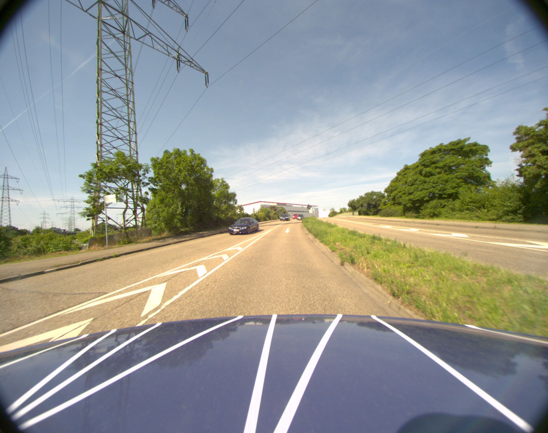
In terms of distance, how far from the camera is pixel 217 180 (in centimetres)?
3183

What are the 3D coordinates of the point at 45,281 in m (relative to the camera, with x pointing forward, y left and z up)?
(6.26, 7.47, -2.04)

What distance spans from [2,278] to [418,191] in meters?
35.0

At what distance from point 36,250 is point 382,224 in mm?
31291

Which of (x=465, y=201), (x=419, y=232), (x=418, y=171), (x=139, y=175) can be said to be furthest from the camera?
(x=418, y=171)

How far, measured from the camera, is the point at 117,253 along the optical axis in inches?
410

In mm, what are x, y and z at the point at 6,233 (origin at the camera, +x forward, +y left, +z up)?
(12588, 17553, -961)

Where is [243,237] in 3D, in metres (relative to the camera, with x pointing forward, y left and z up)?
(15.69, 2.55, -1.53)

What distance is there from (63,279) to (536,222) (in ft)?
88.7

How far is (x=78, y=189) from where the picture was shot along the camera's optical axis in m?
11.2

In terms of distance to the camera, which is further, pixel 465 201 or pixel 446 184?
pixel 446 184

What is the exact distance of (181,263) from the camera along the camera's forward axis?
7.50m

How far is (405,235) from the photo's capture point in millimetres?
10726

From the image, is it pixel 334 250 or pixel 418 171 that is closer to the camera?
pixel 334 250

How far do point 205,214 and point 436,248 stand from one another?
2178cm

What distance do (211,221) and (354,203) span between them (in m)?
39.7

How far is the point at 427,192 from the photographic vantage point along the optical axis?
24848mm

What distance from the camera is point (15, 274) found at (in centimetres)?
698

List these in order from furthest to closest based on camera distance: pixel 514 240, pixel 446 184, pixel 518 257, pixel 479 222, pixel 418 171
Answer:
pixel 418 171 > pixel 446 184 > pixel 479 222 > pixel 514 240 > pixel 518 257

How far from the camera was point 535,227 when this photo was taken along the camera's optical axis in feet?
36.7

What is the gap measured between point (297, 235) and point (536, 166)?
583 inches

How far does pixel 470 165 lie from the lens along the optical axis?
23.1 metres

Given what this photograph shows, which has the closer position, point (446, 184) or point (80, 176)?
point (80, 176)
